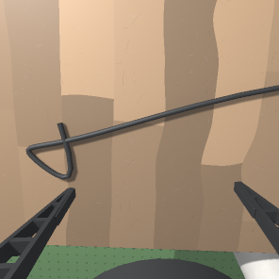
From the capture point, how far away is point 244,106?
0.252m

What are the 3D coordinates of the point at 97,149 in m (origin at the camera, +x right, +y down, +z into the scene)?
(-0.050, 0.011, 0.276)

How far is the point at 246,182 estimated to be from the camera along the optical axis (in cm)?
27.8

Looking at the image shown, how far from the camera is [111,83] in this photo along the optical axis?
254 mm

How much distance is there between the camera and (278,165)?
26.9cm

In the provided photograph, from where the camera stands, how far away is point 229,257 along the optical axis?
1.033 m

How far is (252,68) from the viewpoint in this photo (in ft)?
0.788

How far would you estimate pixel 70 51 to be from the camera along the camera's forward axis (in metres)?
0.248

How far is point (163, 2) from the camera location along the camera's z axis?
0.229 m

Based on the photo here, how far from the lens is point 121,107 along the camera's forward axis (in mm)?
261
